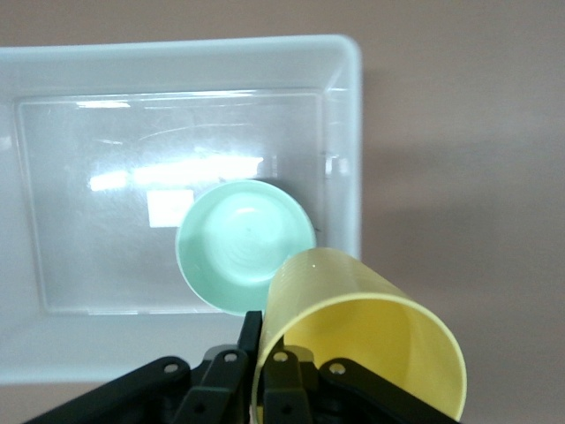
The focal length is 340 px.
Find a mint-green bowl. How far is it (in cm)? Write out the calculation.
Pixel: (238, 233)
Endpoints: (198, 294), (282, 190)
Size in the image = √((282 - 198)² + (294 - 190)²) = 134 px
Actual size ≈ 12.7 cm
Distance = focal length · actual size / size in the image = 340 · 12.7 / 134 = 32.2 cm
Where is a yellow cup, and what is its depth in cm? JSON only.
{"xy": [346, 318], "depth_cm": 19.9}
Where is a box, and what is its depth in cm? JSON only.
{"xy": [118, 132], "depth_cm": 32.6}
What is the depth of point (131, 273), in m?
0.346
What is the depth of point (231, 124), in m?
0.324
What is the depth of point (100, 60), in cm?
24.0
